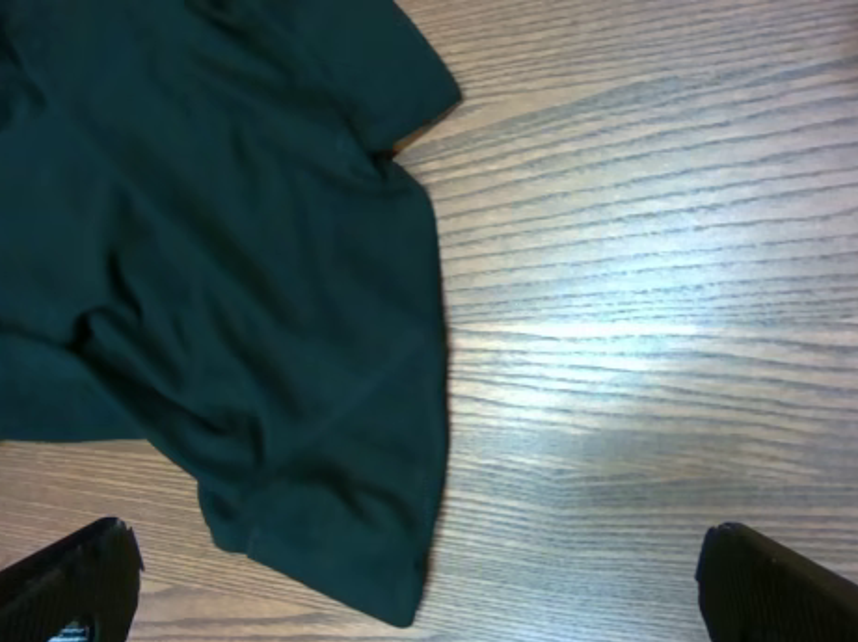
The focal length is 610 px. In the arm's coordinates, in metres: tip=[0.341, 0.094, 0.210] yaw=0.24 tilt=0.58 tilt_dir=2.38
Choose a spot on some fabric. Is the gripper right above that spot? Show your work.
Fabric: pixel (138, 267)
Where the gripper would land: (565, 423)
Offset right in the image ≈ -0.266 m
Offset up in the image ≈ 0.090 m
Image right, in the arm's axes = (cos(yaw), sin(yaw)) = (cos(0.24), sin(0.24)) = (0.971, 0.238)
Image up, in the arm's axes = (-sin(yaw), cos(yaw)) = (-0.238, 0.971)
Move = offset right * image right + offset up * image up = -0.266 * (0.971, 0.238) + 0.090 * (-0.238, 0.971) = (-0.280, 0.024) m
Target = tip + move = (0.341, 0.094) + (-0.280, 0.024) = (0.061, 0.118) m
Length of the move = sqrt((-0.280)^2 + 0.024^2) = 0.281 m
Lined up (within 0.02 m)? 0.281 >= 0.02, so no
